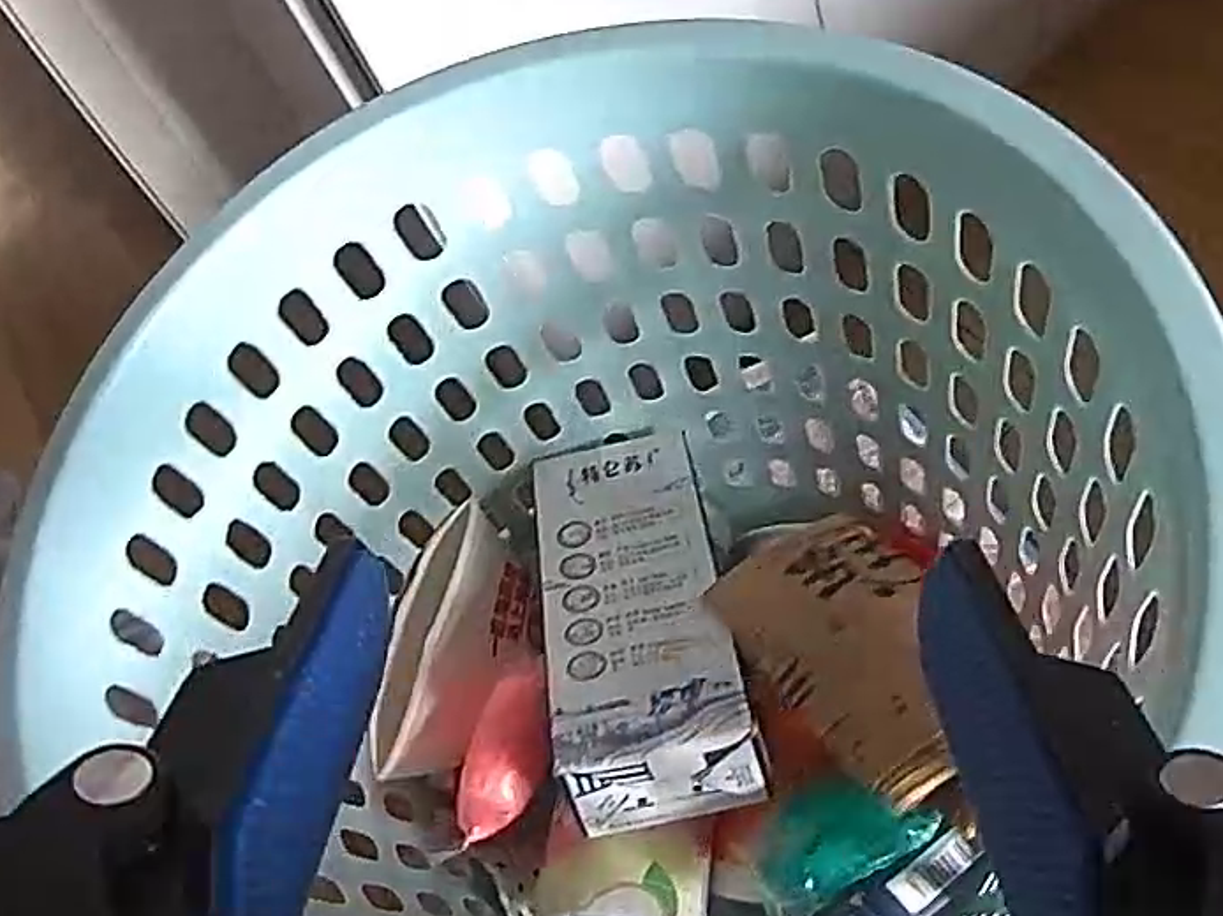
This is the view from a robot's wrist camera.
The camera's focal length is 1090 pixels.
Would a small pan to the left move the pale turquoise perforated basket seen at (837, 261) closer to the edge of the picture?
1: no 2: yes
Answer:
2
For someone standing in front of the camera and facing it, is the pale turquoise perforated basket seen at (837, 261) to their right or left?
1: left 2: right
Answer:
1
